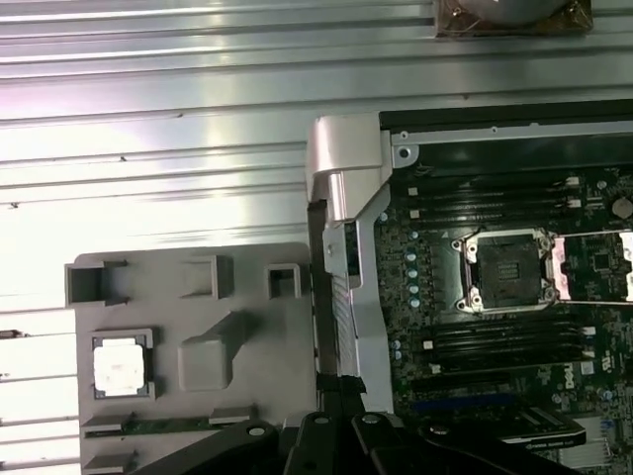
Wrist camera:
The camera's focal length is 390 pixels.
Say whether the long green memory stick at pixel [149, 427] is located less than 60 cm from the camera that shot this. yes
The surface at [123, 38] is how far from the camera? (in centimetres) 37.9 cm
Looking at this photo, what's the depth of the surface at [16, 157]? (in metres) 0.369 m
